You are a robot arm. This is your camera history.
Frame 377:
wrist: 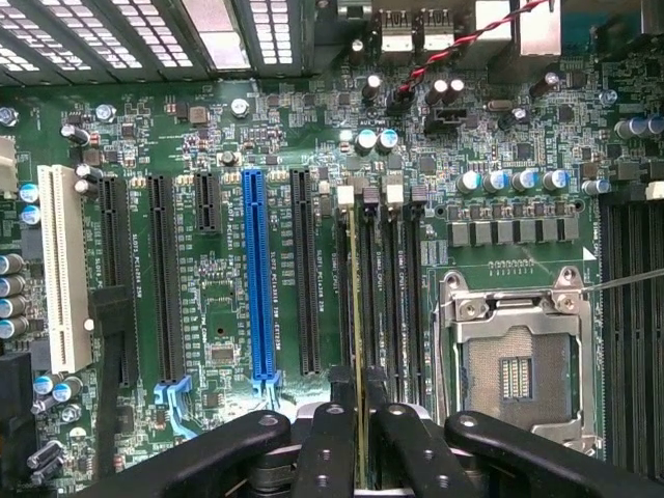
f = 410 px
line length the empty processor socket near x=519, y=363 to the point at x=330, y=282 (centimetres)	10
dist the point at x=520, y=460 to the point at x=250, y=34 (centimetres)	15
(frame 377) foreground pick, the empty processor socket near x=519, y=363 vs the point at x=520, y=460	point at x=520, y=460
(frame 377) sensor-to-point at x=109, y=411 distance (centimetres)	17
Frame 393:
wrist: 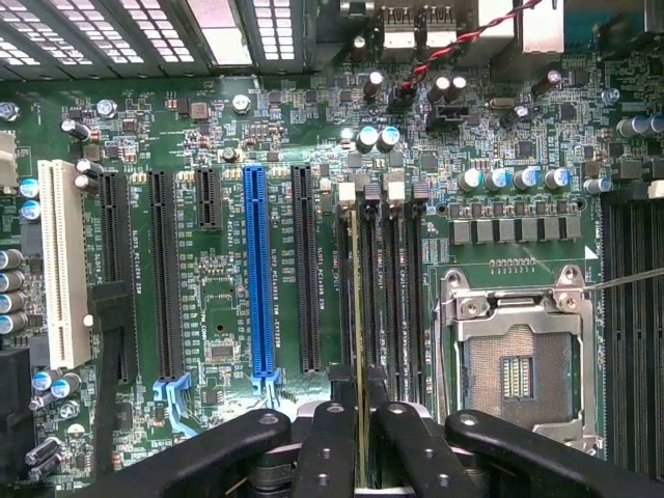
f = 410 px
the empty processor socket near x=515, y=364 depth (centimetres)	19
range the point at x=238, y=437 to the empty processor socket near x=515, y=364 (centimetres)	14
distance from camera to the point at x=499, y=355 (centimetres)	19
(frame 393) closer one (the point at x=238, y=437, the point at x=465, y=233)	point at x=238, y=437
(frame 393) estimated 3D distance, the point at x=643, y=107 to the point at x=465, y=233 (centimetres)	11
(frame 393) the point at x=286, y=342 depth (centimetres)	19
